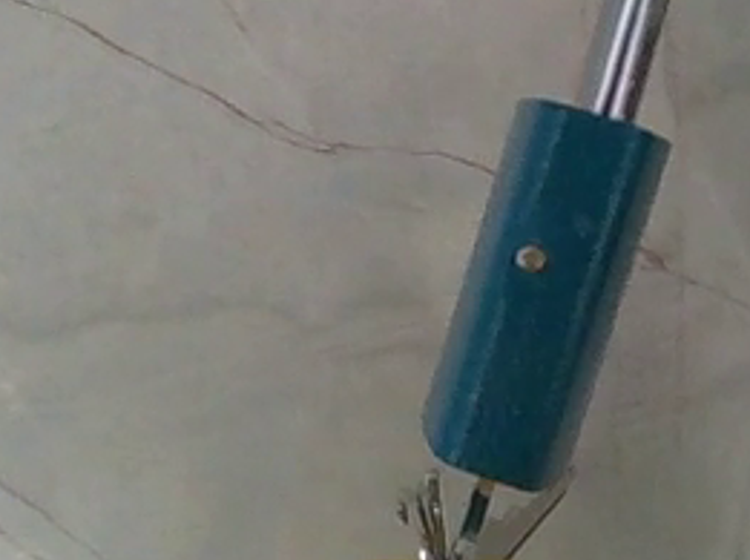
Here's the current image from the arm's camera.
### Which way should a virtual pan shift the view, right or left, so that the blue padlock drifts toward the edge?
Left.

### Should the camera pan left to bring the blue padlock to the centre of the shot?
No.

